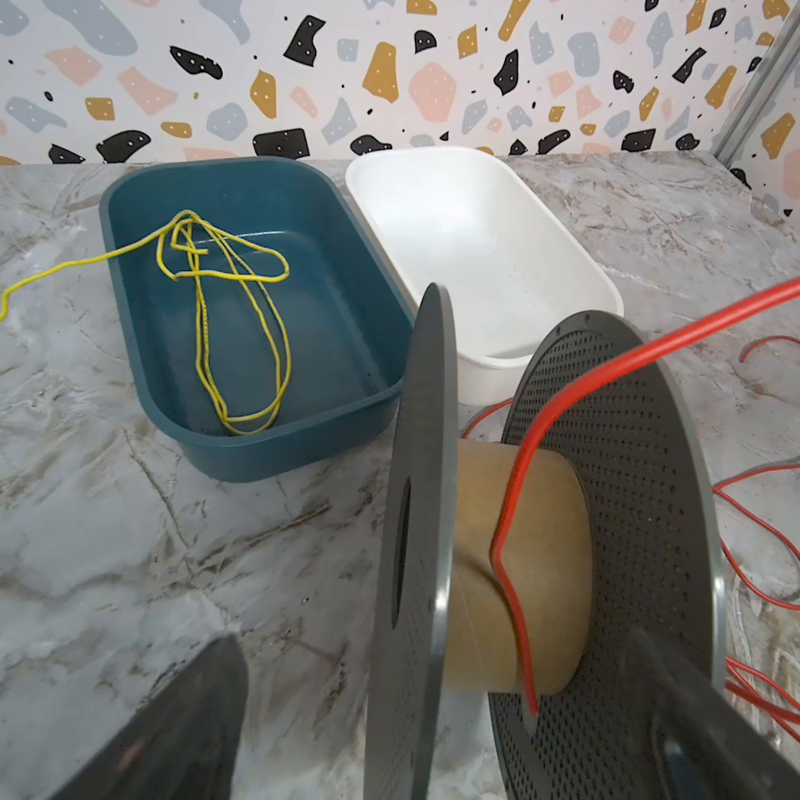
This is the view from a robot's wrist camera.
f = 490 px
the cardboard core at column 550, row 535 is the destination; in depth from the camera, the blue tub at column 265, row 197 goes closer
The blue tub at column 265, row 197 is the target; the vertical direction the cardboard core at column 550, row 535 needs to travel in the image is up.
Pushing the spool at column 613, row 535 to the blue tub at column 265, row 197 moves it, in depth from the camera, farther
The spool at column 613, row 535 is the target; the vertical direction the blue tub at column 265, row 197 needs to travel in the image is down.
